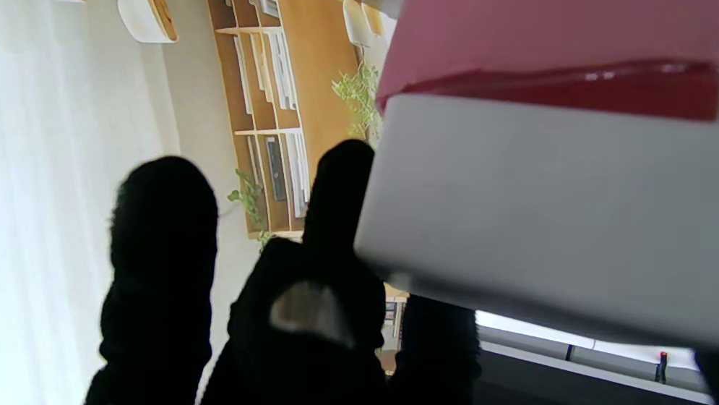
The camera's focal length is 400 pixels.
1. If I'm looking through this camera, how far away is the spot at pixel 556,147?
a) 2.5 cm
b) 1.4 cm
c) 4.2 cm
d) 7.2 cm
d) 7.2 cm
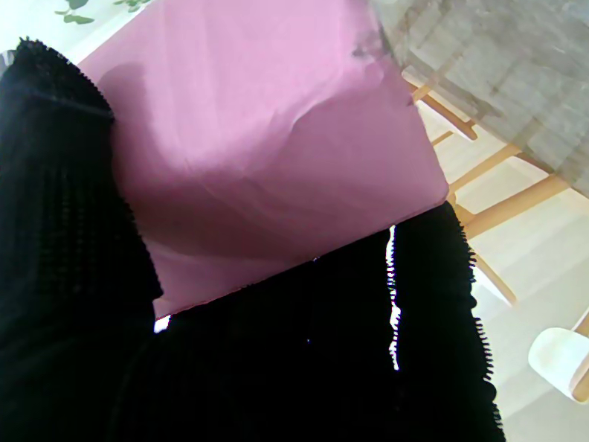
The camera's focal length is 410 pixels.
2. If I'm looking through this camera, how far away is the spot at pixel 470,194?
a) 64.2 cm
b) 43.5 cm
b) 43.5 cm
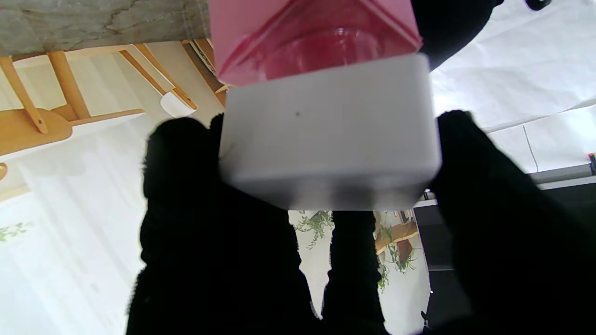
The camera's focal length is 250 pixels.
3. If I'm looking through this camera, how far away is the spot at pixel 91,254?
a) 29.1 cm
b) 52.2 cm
a) 29.1 cm
